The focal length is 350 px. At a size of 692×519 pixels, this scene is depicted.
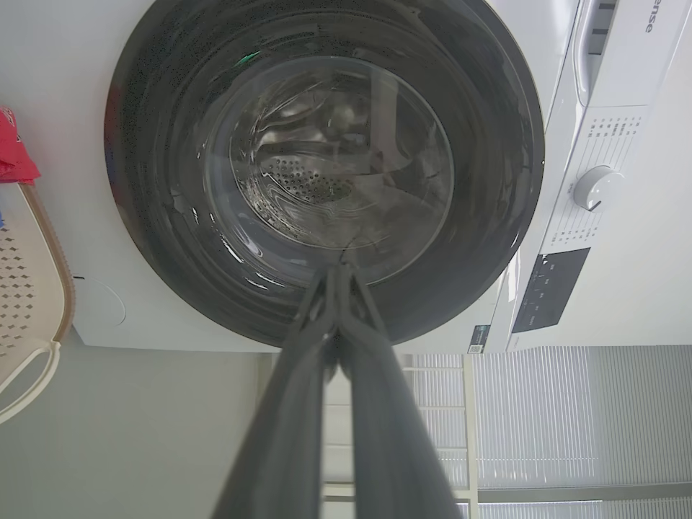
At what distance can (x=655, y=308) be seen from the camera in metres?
0.581

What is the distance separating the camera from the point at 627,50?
13.64 inches

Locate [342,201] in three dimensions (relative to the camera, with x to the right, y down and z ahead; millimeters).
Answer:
(-6, -82, 495)

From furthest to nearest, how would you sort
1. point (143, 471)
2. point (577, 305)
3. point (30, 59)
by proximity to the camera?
point (143, 471) → point (577, 305) → point (30, 59)

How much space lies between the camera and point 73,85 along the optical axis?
1.270 ft

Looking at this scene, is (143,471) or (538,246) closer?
(538,246)

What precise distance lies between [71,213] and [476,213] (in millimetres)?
537

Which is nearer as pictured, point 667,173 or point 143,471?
point 667,173

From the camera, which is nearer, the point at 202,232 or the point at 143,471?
the point at 202,232

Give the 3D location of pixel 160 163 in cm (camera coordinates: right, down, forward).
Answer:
(-20.9, -10.8, 39.5)

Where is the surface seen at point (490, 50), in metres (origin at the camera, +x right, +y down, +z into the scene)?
(0.136, -0.198, 0.320)

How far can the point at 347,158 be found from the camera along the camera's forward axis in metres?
0.461

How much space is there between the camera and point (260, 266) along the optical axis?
50.9 centimetres

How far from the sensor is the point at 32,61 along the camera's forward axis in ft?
1.228

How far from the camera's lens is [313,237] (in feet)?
1.745

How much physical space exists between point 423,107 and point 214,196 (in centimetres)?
28.3

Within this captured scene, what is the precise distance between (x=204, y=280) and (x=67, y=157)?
0.226 metres

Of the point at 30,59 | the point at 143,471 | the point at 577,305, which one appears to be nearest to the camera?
the point at 30,59

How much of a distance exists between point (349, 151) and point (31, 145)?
398 millimetres

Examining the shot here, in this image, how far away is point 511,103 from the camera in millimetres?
343

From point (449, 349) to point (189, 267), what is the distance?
0.413 m

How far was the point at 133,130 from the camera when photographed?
0.373 metres

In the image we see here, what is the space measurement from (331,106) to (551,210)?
0.312m
